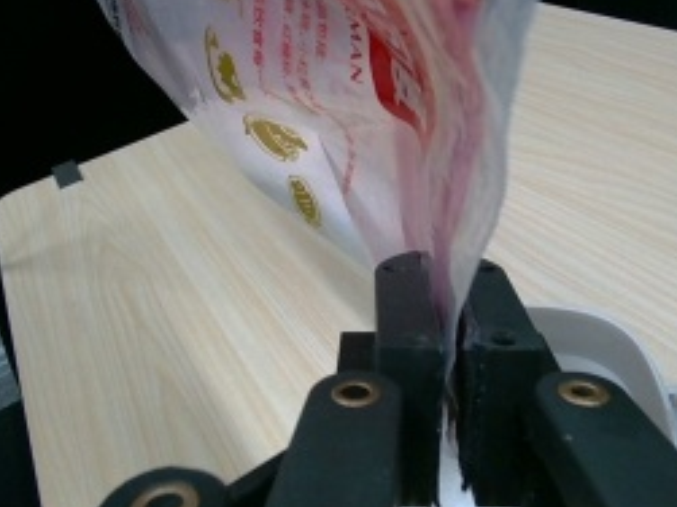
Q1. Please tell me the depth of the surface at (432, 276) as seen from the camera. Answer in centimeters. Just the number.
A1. 9.8

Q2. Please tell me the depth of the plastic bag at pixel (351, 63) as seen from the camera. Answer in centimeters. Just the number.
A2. 11.6

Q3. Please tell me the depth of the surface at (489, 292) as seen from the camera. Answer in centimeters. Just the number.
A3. 9.2

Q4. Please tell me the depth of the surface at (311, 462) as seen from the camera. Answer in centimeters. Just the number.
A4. 6.0

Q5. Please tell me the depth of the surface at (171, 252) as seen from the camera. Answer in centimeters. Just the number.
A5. 40.4

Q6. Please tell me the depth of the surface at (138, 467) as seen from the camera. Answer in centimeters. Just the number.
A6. 27.0

